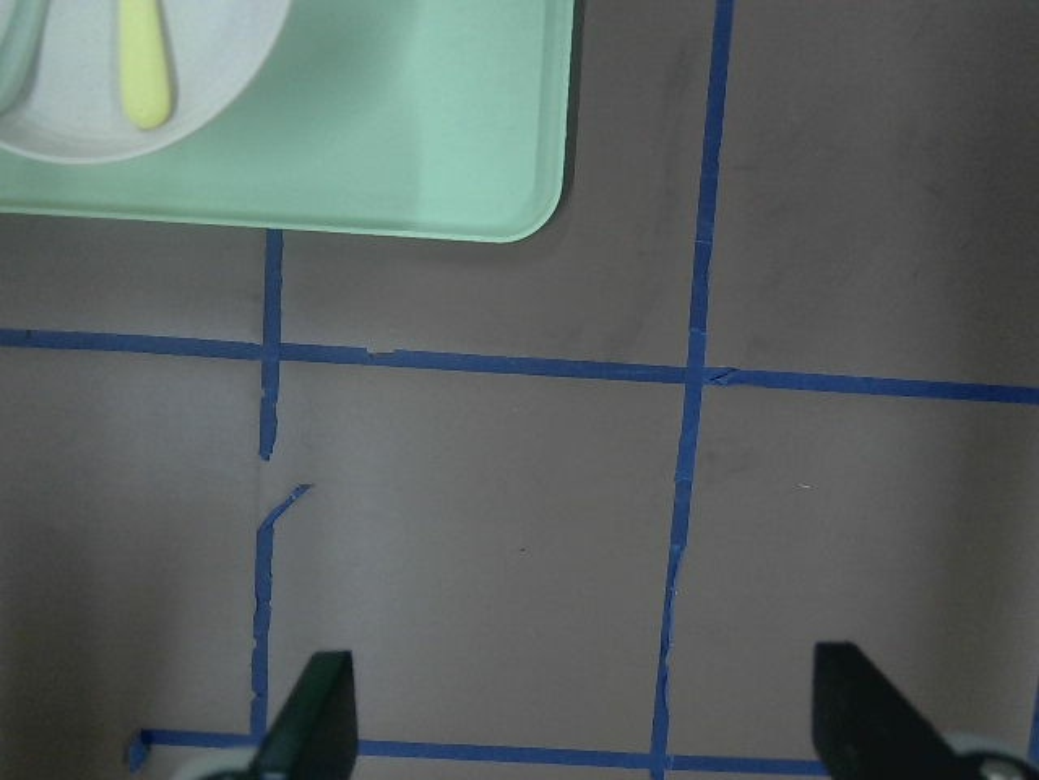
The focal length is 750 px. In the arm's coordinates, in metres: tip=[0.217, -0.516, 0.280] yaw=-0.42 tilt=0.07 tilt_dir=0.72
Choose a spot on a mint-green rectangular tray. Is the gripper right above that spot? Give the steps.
Mint-green rectangular tray: at (395, 117)
Going straight down, the gripper lands at: (534, 473)
Offset right in the image: about -0.072 m
Offset up in the image: about 0.199 m
Image right, in the arm's axes = (cos(yaw), sin(yaw)) = (cos(-0.42), sin(-0.42)) = (0.913, -0.408)
Image up, in the arm's axes = (-sin(yaw), cos(yaw)) = (0.408, 0.913)
Move = offset right * image right + offset up * image up = -0.072 * (0.913, -0.408) + 0.199 * (0.408, 0.913) = (0.015, 0.211) m
Target = tip + move = (0.217, -0.516) + (0.015, 0.211) = (0.232, -0.305) m
Distance to move = sqrt(0.015^2 + 0.211^2) = 0.212 m
Lined up (within 0.02 m)? 0.212 >= 0.02, so no
